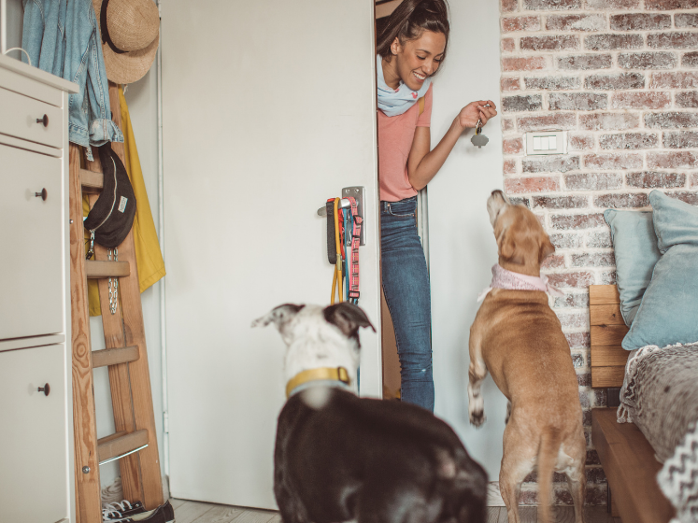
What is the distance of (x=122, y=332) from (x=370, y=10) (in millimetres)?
1612

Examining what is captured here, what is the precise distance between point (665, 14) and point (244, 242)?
2048 mm

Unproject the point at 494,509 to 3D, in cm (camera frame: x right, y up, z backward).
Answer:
(61, -104, -209)

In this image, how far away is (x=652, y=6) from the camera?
83.5 inches

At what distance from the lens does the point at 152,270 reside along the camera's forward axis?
2148mm

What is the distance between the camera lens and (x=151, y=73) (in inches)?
91.0

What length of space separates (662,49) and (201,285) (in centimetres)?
224

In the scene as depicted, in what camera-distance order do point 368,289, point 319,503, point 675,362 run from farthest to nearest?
1. point 368,289
2. point 675,362
3. point 319,503

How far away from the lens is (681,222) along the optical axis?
1821mm

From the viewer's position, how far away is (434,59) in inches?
80.1

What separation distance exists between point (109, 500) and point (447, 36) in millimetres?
2366

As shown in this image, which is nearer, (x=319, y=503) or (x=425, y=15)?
(x=319, y=503)

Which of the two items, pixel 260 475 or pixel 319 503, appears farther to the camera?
pixel 260 475

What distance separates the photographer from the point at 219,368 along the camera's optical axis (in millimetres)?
2193

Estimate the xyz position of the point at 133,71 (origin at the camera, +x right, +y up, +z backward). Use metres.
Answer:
(-0.88, 0.77, -2.05)

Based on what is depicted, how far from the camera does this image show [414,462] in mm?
944

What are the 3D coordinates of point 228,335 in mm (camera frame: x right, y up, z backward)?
(-522, -322, -2179)

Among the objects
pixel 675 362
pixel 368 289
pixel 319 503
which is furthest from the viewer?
pixel 368 289

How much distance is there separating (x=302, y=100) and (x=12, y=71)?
3.31 feet

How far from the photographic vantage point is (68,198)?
1.54 meters

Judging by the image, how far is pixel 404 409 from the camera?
3.39 feet

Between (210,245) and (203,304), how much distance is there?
27 cm

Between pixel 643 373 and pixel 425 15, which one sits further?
pixel 425 15
